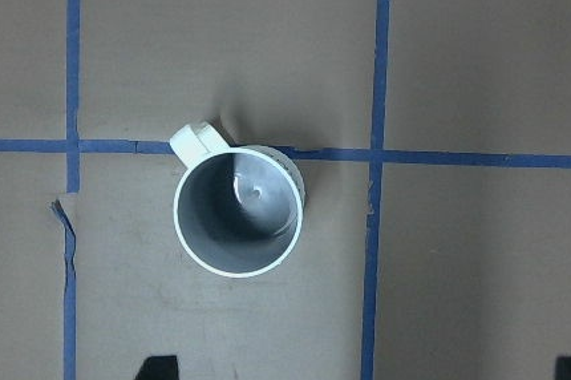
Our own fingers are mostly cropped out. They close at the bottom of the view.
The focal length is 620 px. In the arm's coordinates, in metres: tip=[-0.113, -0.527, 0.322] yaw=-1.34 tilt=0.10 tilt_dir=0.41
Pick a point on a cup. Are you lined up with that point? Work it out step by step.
Cup: pixel (238, 213)
Where the gripper would land: (341, 218)
Gap right in the image ≈ -0.081 m
Gap up in the image ≈ 0.005 m
Image right, in the arm's axes = (cos(yaw), sin(yaw)) = (cos(-1.34), sin(-1.34)) = (0.229, -0.973)
Image up, in the arm's axes = (-sin(yaw), cos(yaw)) = (0.973, 0.229)
Move = gap right × image right + gap up × image up = -0.081 × (0.229, -0.973) + 0.005 × (0.973, 0.229) = (-0.014, 0.080) m
Goal = tip + move = (-0.113, -0.527) + (-0.014, 0.080) = (-0.127, -0.447) m
Distance to move = √((-0.014)² + 0.080²) = 0.081 m
Lined up (within 0.02 m)? 0.081 ≥ 0.02, so no
